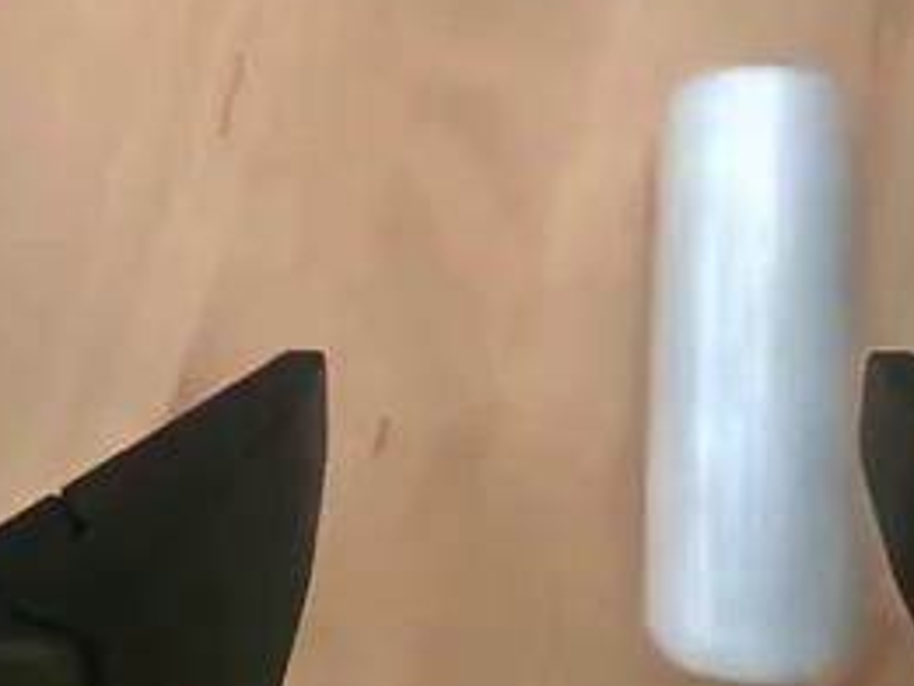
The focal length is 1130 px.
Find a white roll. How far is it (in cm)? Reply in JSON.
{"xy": [751, 365], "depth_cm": 14.1}
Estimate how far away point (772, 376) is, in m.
0.141
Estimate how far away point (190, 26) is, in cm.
17.2
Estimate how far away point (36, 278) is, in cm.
16.3
